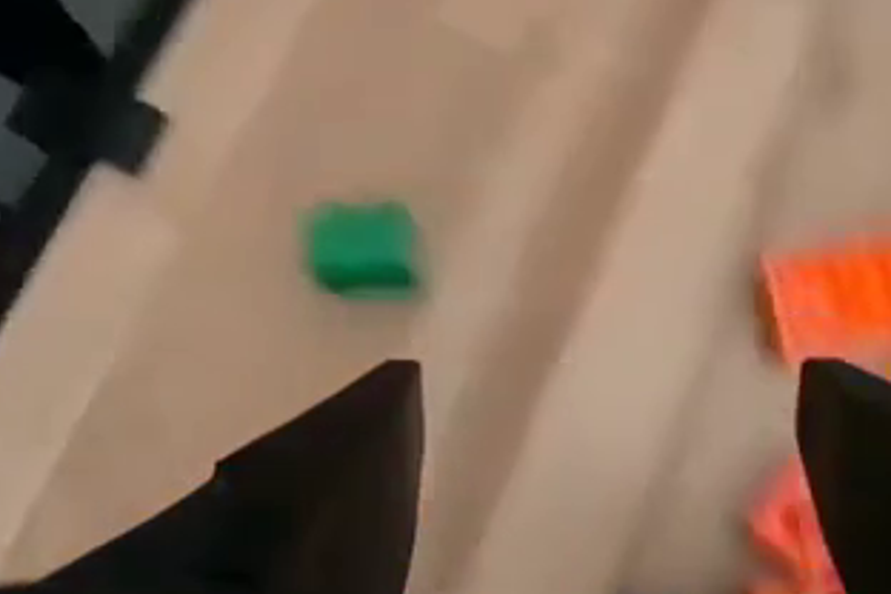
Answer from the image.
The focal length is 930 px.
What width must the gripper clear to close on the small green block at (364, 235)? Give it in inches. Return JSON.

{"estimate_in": 1.3}

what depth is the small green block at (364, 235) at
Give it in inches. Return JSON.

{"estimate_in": 11.2}

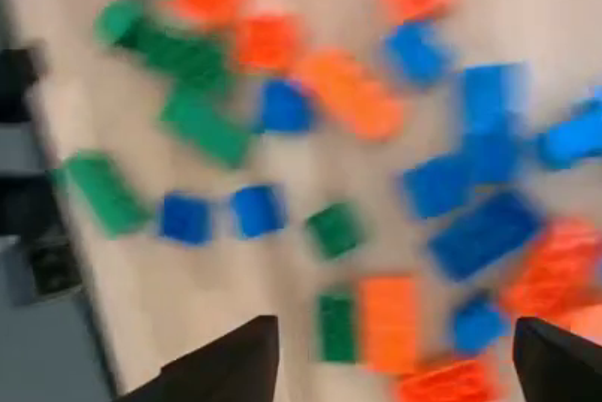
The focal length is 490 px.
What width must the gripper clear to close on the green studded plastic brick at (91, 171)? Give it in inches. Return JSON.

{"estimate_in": 1.2}

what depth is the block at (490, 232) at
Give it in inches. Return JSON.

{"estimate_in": 11.1}

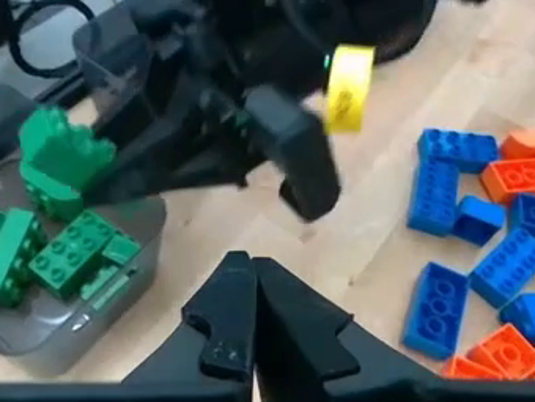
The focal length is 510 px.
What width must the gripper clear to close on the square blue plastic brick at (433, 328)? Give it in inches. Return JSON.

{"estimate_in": 1.4}

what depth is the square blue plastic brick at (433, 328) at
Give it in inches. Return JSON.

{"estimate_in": 14.2}

